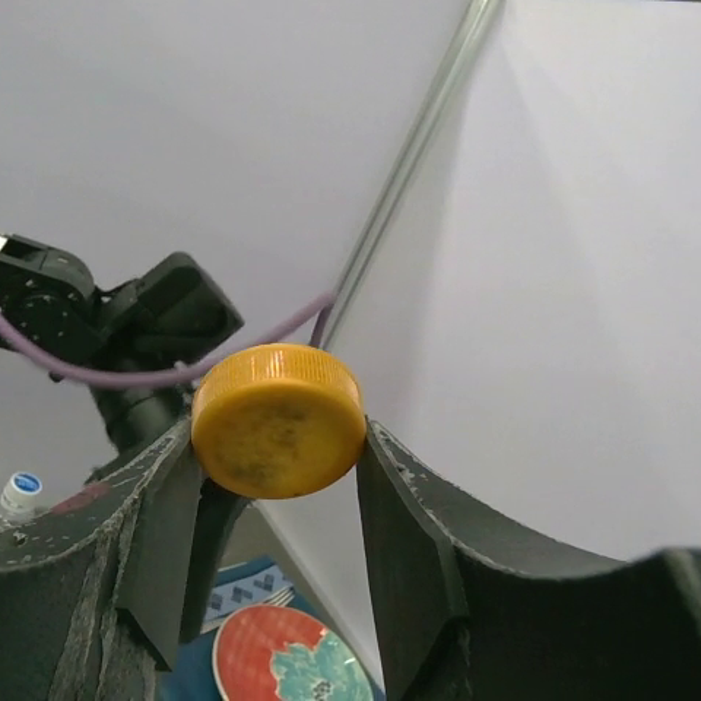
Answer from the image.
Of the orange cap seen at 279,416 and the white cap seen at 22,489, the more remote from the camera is the white cap.
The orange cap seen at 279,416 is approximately 39 millimetres in width.
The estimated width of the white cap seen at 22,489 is 32 millimetres.
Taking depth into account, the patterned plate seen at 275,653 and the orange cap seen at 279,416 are 729 millimetres apart.
